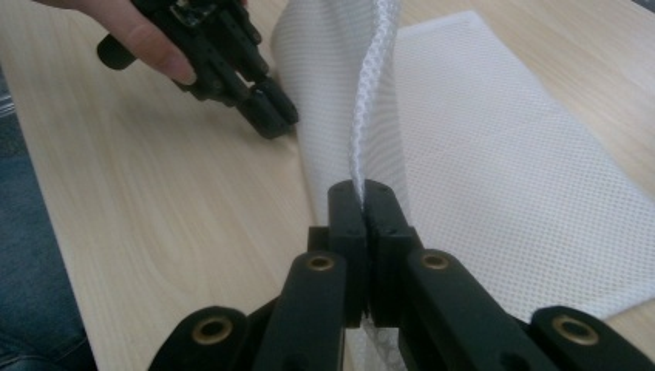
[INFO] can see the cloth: Y
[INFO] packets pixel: Not in frame
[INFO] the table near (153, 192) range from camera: 243 mm
